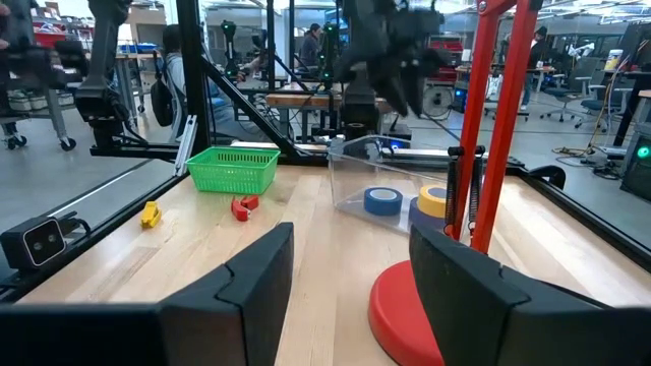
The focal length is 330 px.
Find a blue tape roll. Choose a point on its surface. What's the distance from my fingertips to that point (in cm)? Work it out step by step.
Where the fingertips would meet: pixel (356, 237), depth ≈ 10.9 cm
Blue tape roll: pixel (382, 198), depth ≈ 51.2 cm
Forward = object depth - fingertip depth = 51.2 - 10.9 = 40.3 cm
Right of the fingertips ≈ 8.1 cm
Down from the fingertips ≈ 0.8 cm
Total distance = √(forward² + right² + down²) = √(40.3² + 8.1² + 0.8²) = 41.1 cm
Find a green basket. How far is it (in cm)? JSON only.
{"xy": [229, 169], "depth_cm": 57.9}
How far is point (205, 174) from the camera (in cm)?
58.9
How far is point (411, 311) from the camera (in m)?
0.29
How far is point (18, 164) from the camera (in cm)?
313.9
